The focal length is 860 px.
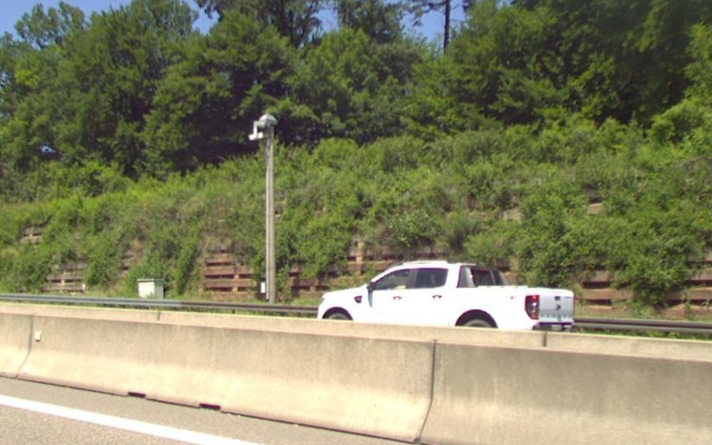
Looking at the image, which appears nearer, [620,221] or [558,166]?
[620,221]

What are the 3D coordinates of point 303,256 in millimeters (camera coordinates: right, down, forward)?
(-2364, 1481, 37940)

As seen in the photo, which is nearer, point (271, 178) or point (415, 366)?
point (415, 366)

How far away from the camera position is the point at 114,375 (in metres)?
9.37

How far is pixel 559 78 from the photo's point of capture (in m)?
56.8

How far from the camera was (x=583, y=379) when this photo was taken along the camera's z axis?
617 cm

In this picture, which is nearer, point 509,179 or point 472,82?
point 509,179

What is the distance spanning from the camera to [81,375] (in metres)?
9.68

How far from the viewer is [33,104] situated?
7729cm

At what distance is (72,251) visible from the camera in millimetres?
48553

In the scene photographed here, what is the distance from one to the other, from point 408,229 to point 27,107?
173 feet

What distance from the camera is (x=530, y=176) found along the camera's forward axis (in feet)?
107

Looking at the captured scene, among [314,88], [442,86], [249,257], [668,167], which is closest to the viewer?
[668,167]

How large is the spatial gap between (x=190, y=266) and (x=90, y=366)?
33.2 meters

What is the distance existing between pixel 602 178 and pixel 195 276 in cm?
2043

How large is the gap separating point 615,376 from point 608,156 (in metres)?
26.5

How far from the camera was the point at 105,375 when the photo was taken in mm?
9426

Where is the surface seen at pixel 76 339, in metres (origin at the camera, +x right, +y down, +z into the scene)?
(-3.33, 1.34, 9.94)

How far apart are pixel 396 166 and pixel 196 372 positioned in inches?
1160

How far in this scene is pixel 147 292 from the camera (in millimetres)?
42255

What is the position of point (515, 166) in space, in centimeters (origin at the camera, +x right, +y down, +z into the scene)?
(600, -210, 3354)

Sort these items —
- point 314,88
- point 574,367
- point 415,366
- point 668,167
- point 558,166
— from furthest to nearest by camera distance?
1. point 314,88
2. point 558,166
3. point 668,167
4. point 415,366
5. point 574,367

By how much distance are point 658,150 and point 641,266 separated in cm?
435
